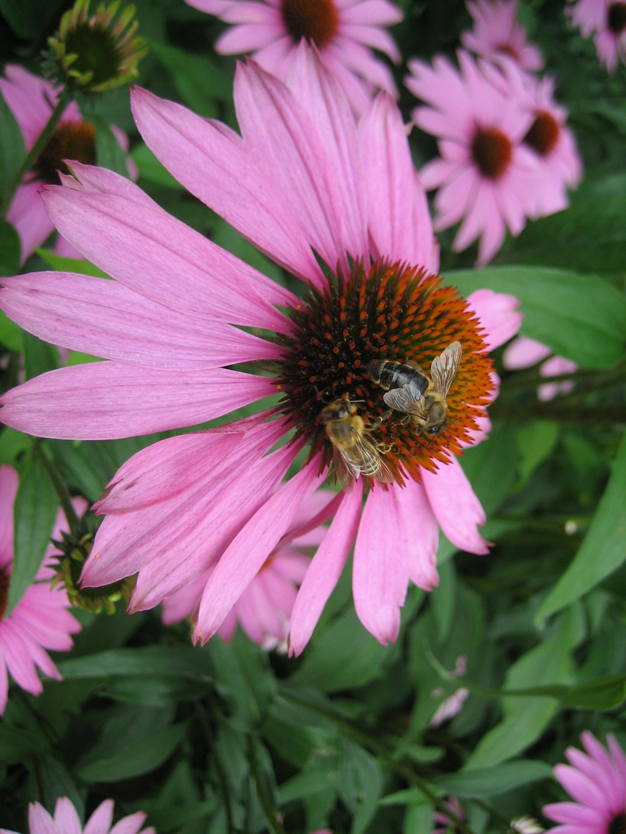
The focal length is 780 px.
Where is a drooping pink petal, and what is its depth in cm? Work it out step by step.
Location: (326, 570)
Edges: (290, 651), (359, 480)
Size in pixels = sqrt((359 - 290)^2 + (651 - 480)^2) = 184 px
True size: about 3.0 cm
Distance from the camera = focal length * true size / size in pixels = 780 * 3.0 / 184 = 12.7 cm
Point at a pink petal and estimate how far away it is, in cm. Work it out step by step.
Location: (163, 258)
Edges: (44, 198), (283, 319)
Size in pixels = sqrt((283 - 44)^2 + (319 - 198)^2) = 268 px
True size: about 3.7 cm
Distance from the camera = focal length * true size / size in pixels = 780 * 3.7 / 268 = 10.8 cm
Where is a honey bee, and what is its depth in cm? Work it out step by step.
Location: (419, 388)
Edges: (370, 378), (449, 389)
Size in pixels = sqrt((449 - 370)^2 + (389 - 378)^2) = 80 px
True size: about 1.3 cm
Distance from the camera = focal length * true size / size in pixels = 780 * 1.3 / 80 = 12.7 cm
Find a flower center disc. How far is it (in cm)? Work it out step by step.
Location: (383, 334)
Edges: (295, 328), (488, 398)
Size in pixels = sqrt((488 - 295)^2 + (398 - 328)^2) = 205 px
True size: about 3.6 cm
Distance from the camera = focal length * true size / size in pixels = 780 * 3.6 / 205 = 13.7 cm
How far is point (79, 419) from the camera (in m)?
0.104
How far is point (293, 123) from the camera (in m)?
0.123
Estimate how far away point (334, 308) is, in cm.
13.4
